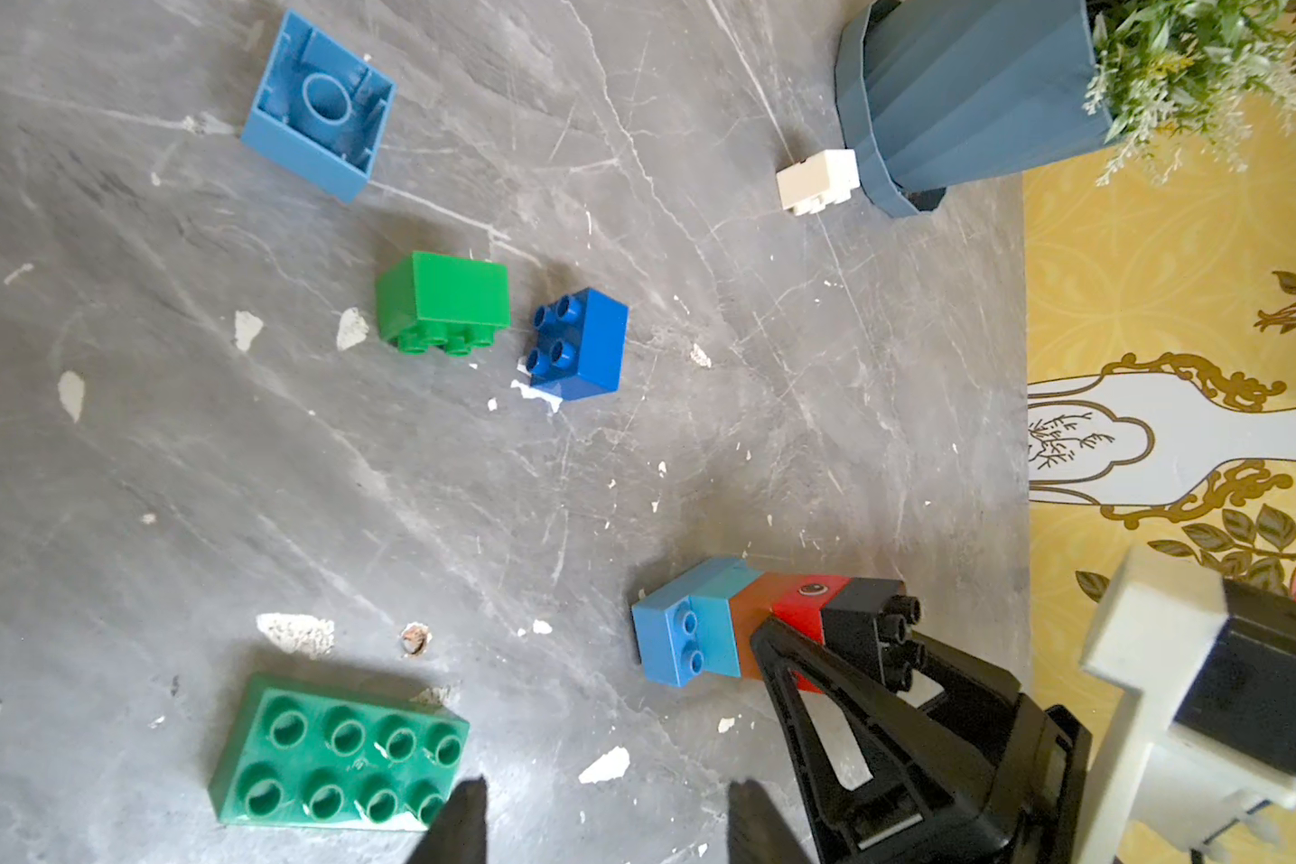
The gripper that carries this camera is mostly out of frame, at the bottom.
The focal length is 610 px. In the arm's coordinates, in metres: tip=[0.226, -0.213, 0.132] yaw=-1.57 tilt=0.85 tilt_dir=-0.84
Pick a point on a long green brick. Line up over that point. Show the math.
Long green brick: at (337, 758)
Where the gripper would land: (342, 666)
Offset right in the picture ≈ -0.007 m
Offset up in the picture ≈ -0.019 m
Picture right, in the arm's axes = (cos(yaw), sin(yaw)) = (cos(-1.57), sin(-1.57)) = (0.001, -1.000)
Picture up, in the arm's axes = (-sin(yaw), cos(yaw)) = (1.000, 0.001)
Move = offset right · picture right + offset up · picture up = -0.007 · (0.001, -1.000) + (-0.019) · (1.000, 0.001) = (-0.019, 0.007) m
New position = tip + move = (0.226, -0.213) + (-0.019, 0.007) = (0.207, -0.206) m
Length of the move = √((-0.019)² + 0.007²) = 0.02025 m
Already lined up (within 0.02 m)? 0.02025 ≥ 0.02, so no
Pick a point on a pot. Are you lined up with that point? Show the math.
Pot: at (966, 87)
Where the gripper would land: (342, 666)
Offset right in the picture ≈ 0.313 m
Offset up in the picture ≈ 0.269 m
Picture right, in the arm's axes = (cos(yaw), sin(yaw)) = (cos(-1.57), sin(-1.57)) = (0.001, -1.000)
Picture up, in the arm's axes = (-sin(yaw), cos(yaw)) = (1.000, 0.001)
Move = offset right · picture right + offset up · picture up = 0.313 · (0.001, -1.000) + 0.269 · (1.000, 0.001) = (0.269, -0.313) m
New position = tip + move = (0.226, -0.213) + (0.269, -0.313) = (0.495, -0.526) m
Length of the move = √(0.269² + (-0.313)²) = 0.413 m
Lined up (within 0.02 m)? 0.413 ≥ 0.02, so no
